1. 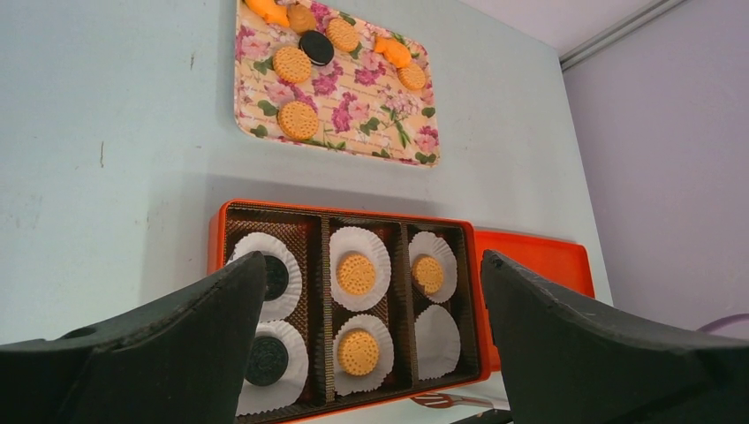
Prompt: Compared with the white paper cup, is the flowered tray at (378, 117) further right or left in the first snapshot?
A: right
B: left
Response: A

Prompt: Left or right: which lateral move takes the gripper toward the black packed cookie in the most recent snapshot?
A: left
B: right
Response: A

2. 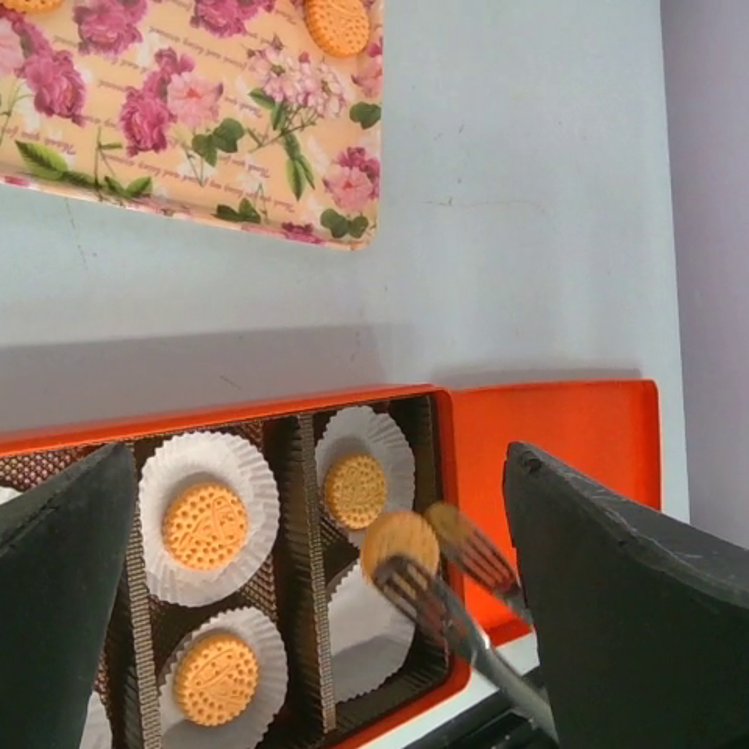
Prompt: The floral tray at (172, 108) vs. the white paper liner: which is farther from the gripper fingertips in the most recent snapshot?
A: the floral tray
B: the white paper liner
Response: A

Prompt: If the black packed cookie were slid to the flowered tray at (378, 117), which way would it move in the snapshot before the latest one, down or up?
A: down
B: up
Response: B

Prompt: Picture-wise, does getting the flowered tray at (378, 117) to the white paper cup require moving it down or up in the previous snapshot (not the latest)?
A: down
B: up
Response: A

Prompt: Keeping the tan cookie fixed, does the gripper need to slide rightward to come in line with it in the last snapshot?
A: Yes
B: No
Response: B

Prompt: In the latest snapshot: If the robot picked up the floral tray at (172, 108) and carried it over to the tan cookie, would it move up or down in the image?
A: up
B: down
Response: B

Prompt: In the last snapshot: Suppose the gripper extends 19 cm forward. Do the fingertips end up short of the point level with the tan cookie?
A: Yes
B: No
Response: B

